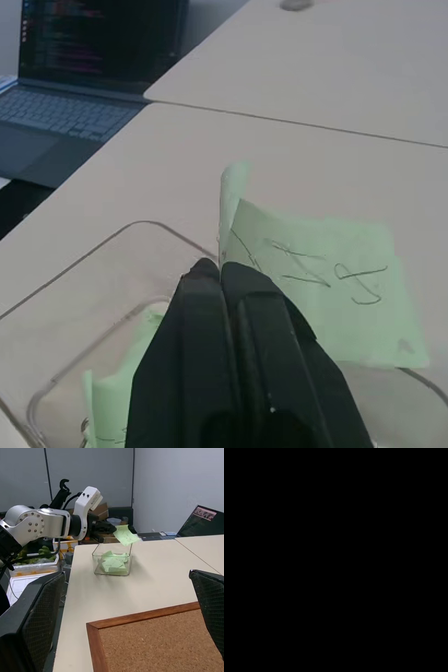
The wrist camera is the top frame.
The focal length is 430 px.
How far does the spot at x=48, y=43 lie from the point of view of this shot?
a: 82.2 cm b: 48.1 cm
a: 82.2 cm
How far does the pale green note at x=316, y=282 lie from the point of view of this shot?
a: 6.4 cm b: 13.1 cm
b: 13.1 cm
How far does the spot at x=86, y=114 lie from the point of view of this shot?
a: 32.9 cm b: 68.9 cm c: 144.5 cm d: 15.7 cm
b: 68.9 cm
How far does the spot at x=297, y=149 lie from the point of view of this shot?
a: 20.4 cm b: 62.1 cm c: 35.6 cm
c: 35.6 cm
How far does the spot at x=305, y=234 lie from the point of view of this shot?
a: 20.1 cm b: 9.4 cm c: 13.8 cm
c: 13.8 cm
